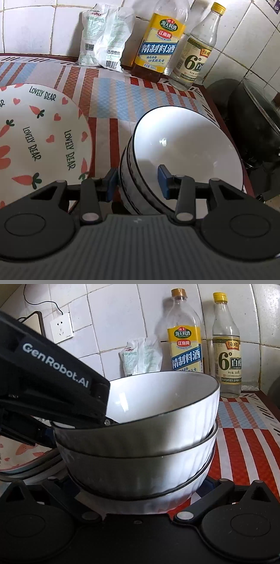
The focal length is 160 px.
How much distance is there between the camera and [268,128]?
279mm

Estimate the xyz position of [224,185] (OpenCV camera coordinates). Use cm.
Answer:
(5.0, 2.7, 8.3)

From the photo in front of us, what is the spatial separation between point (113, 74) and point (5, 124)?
0.245 m

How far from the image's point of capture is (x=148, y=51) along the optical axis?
0.303 meters

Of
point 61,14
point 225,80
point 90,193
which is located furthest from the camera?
point 225,80

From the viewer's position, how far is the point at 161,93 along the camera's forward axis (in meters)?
0.350

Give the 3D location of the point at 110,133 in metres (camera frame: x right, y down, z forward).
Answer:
(-0.045, -0.010, 0.239)

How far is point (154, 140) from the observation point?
0.160 metres

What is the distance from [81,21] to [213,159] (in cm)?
37.2

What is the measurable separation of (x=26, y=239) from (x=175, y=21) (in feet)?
1.175

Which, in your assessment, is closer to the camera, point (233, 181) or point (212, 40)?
point (233, 181)

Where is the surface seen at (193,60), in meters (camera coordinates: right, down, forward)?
(0.124, -0.180, 0.321)

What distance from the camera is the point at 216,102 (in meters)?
0.534

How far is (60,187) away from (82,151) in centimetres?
8.3

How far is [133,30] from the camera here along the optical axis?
0.305m

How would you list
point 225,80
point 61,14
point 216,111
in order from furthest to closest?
point 225,80 > point 216,111 > point 61,14

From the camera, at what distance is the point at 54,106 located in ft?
0.612

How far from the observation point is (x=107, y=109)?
0.869 feet

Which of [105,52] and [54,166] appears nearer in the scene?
[54,166]

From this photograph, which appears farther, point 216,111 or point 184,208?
point 216,111

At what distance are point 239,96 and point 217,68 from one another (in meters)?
0.129

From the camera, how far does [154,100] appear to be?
1.069 ft

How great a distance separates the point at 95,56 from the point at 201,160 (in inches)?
11.28
